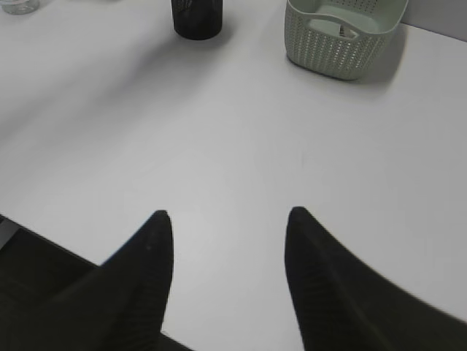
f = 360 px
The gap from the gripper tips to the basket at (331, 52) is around 41.6cm.
